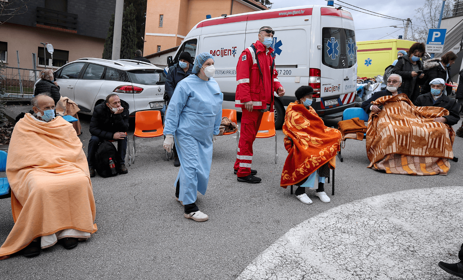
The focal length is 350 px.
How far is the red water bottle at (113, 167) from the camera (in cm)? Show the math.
Edges: (110, 157), (114, 174)
Actual size ≈ 28.3 cm
Size in pixels = sqrt((114 - 110)^2 + (174 - 157)^2) = 17 px
Depth = focal length * actual size / size in pixels = 350 * 28.3 / 17 = 582.6 cm
